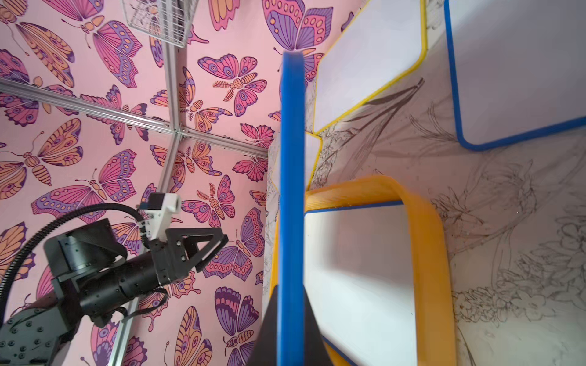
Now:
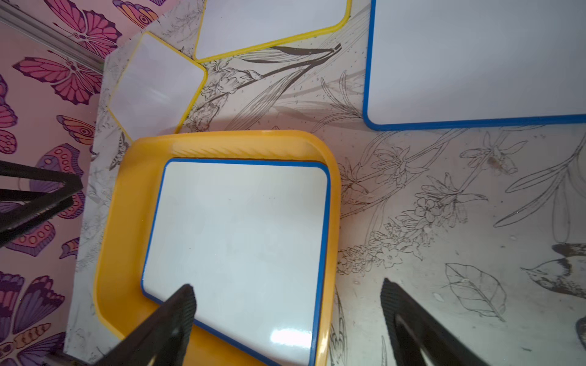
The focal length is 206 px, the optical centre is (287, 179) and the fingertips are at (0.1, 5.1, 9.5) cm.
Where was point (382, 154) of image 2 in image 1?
[493, 175]
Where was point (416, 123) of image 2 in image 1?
[524, 133]
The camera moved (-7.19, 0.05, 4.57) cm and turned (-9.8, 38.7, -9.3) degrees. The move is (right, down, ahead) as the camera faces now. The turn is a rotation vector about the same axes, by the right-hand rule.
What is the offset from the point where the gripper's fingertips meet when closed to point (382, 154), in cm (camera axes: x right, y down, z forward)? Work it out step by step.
In image 1: (493, 175)
Lens distortion: small
Corrected for the turn = (493, 175) rotated by (9.8, -38.7, 9.3) degrees = (312, 159)
Shift in x = 312 − 382 = -70 px
Pixels from centre = 312 − 287 = 25 px
Depth = (focal length × move right − pixels from centre × move ahead) ÷ shift = (206 × (-7.19) − 25 × 4.57) ÷ (-70) = (-1481.14 − 114.25) ÷ (-70) = -1595.39 ÷ (-70) = 22.8 cm
Right of the camera ≈ 10.5 cm
Down from the camera ≈ -2.6 cm
Offset = (right, down, depth) − fingertips = (10.5, -2.6, 22.8) − (0.1, 5.1, 9.5) = (10.4, -7.7, 13.3) cm
Is that point where the fingertips would close? no
